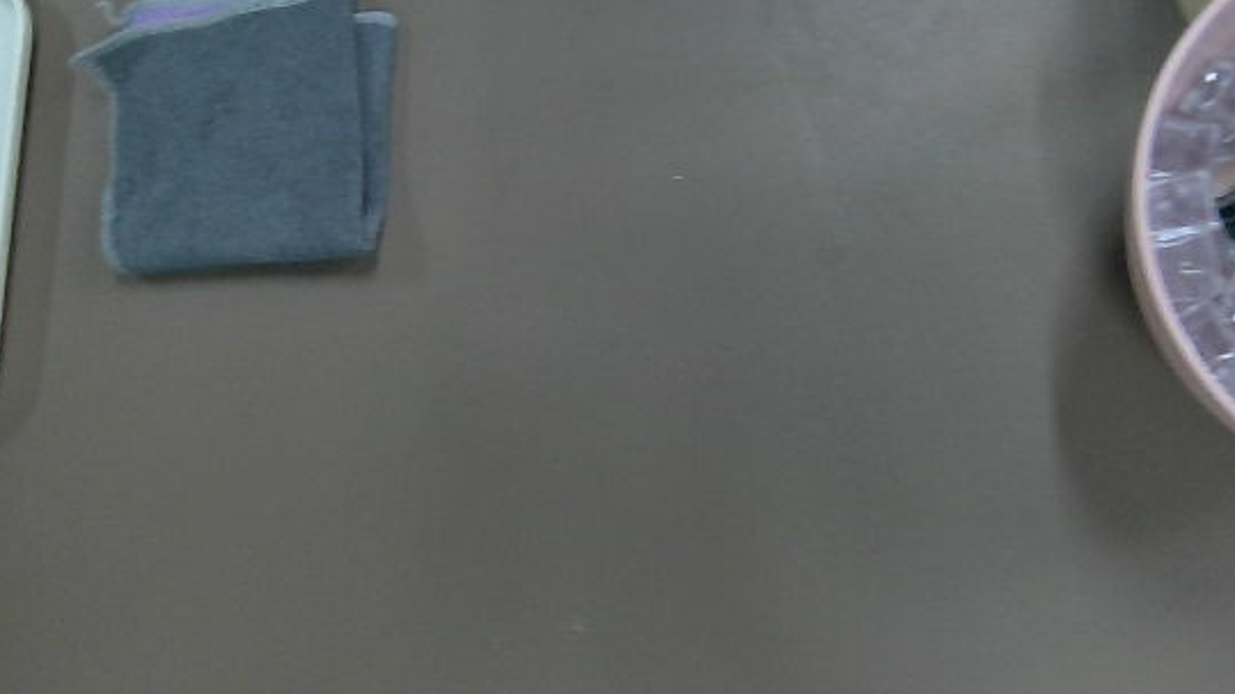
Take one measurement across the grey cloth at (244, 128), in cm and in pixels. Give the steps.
True span ≈ 12.8 cm
Edge pixels: (113, 140), (387, 116)
Apparent span = √((387 − 113)² + (140 − 116)²) = 275 px
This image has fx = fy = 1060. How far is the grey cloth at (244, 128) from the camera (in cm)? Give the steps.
Distance = focal length × true span / apparent span = 1060 × 12.8 / 275 = 49.3 cm
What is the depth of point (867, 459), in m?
0.431
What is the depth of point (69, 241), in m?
0.485
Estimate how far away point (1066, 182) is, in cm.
43.8
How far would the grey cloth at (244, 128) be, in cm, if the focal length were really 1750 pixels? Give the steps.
Distance = focal length × true span / apparent span = 1750 × 12.8 / 275 = 81.5 cm
